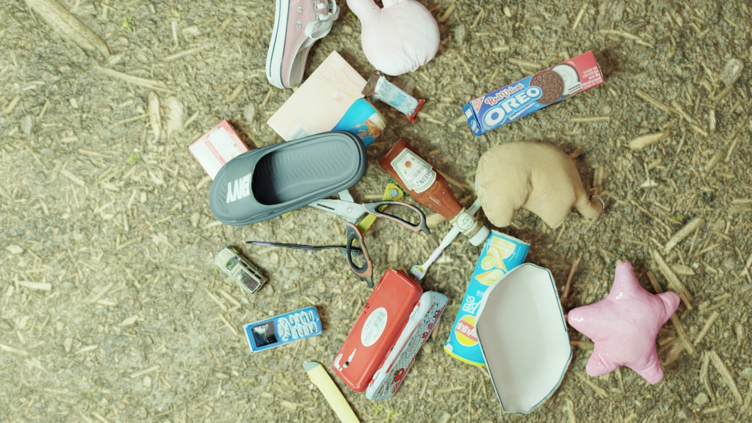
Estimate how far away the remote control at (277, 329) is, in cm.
88.5
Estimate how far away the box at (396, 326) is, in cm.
88.4
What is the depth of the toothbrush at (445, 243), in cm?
88.2
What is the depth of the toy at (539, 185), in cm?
85.2
